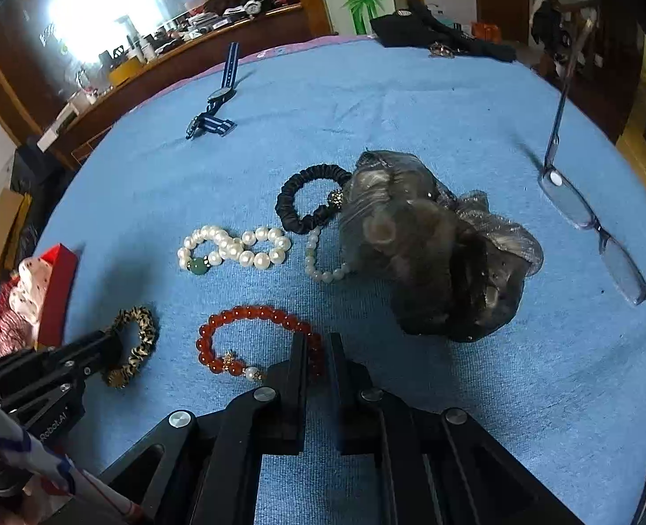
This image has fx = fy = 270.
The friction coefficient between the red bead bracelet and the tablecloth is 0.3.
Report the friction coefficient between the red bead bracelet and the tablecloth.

The friction coefficient is 0.3.

Which object lies further away from the lens, pixel [389, 54] or the green bead at [199, 266]?

Pixel [389, 54] is further.

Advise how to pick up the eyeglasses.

Gently by the frame, avoiding the lenses

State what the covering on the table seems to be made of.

It seems to be made of woven fabric.

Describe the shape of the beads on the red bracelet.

Small and round

